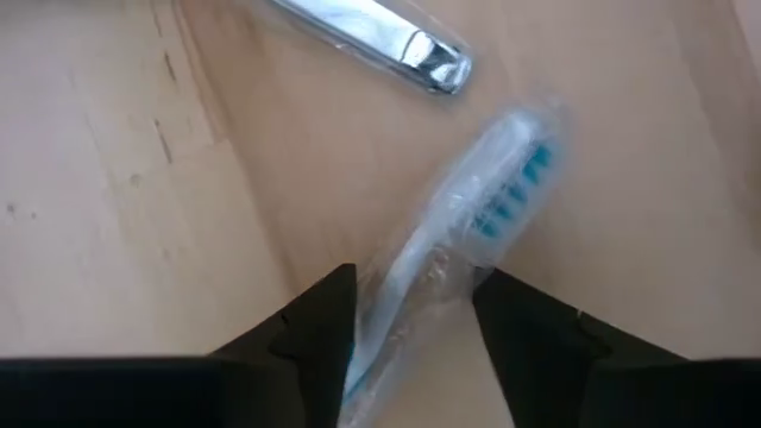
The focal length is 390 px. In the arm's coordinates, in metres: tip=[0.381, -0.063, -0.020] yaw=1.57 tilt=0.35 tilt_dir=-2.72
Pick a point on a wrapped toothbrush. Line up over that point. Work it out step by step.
Wrapped toothbrush: pixel (477, 243)
Where the gripper would land: (419, 285)
Error right in the picture: about 0.015 m
Error up in the picture: about 0.014 m
Picture right, in the arm's axes = (cos(yaw), sin(yaw)) = (cos(1.57), sin(1.57)) = (0.001, 1.000)
Picture up, in the arm's axes = (-sin(yaw), cos(yaw)) = (-1.000, 0.001)
Move = error right * picture right + error up * picture up = 0.015 * (0.001, 1.000) + 0.014 * (-1.000, 0.001) = (-0.014, 0.015) m
Target = tip + move = (0.381, -0.063) + (-0.014, 0.015) = (0.367, -0.048) m
Distance to move = sqrt((-0.014)^2 + 0.015^2) = 0.021 m
Lined up already (within 0.02 m)? 0.021 >= 0.02, so no
